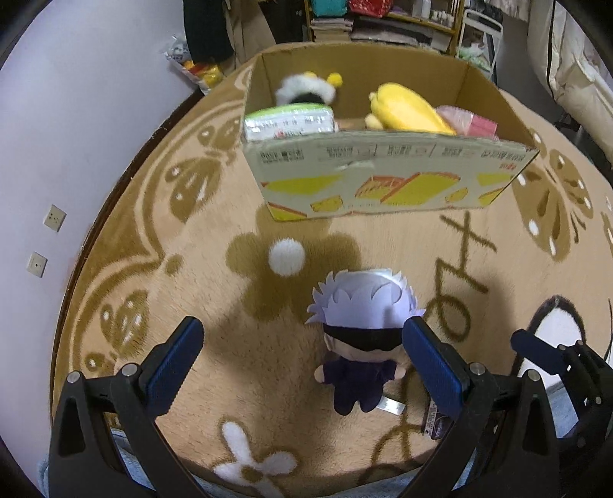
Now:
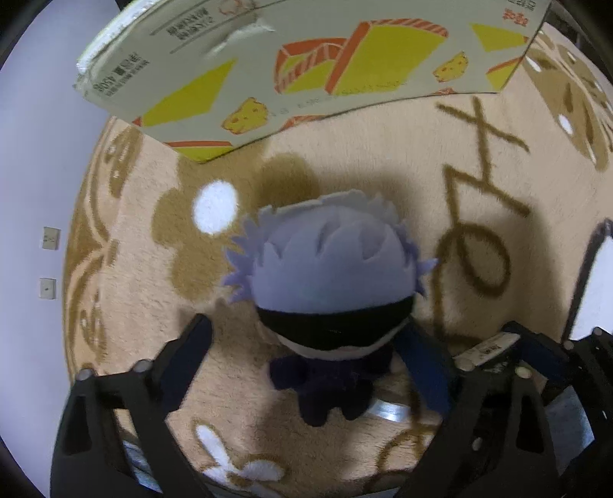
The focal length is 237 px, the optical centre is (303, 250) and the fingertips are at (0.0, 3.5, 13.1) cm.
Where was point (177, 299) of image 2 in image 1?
[245, 316]
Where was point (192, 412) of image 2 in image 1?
[225, 410]
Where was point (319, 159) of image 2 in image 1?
[363, 242]
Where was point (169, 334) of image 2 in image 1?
[230, 342]
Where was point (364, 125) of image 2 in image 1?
[393, 224]
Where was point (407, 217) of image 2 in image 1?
[410, 286]
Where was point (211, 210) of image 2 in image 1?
[283, 259]
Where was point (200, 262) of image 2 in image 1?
[271, 293]
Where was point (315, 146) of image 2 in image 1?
[362, 233]
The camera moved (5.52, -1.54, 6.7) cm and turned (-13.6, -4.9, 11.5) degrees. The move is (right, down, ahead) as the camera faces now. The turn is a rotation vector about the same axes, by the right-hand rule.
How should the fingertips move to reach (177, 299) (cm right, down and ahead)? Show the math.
Match in image 1: (245, 316)
Lens distortion: too large to triangulate
Depth by eye ≈ 13.4 cm
Right of the camera ≈ -8.0 cm
Down from the camera ≈ 3.1 cm
From the fingertips = (right, down, depth) - fingertips = (-8.0, 3.1, 13.4) - (0.0, 3.5, 13.1) = (-8.0, -0.4, 0.3) cm
Between the fingers? no
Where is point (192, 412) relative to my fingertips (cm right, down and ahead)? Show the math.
Match in image 1: (225, 410)
Lens distortion: too large to triangulate
Depth by eye ≈ 13.0 cm
Right of the camera ≈ -8.1 cm
Down from the camera ≈ 11.9 cm
From the fingertips = (right, down, depth) - fingertips = (-8.1, 11.9, 13.0) - (0.0, 3.5, 13.1) = (-8.1, 8.4, -0.1) cm
Between the fingers? no
